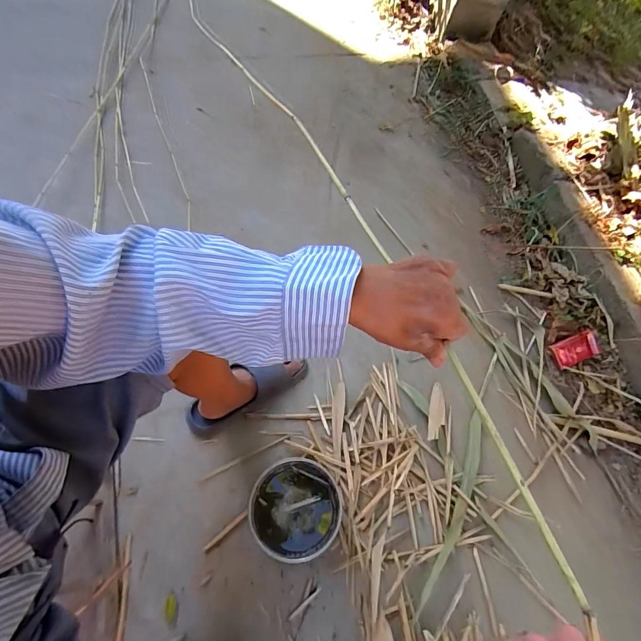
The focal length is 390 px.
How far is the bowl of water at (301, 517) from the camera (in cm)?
70.0
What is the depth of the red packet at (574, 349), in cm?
85.7
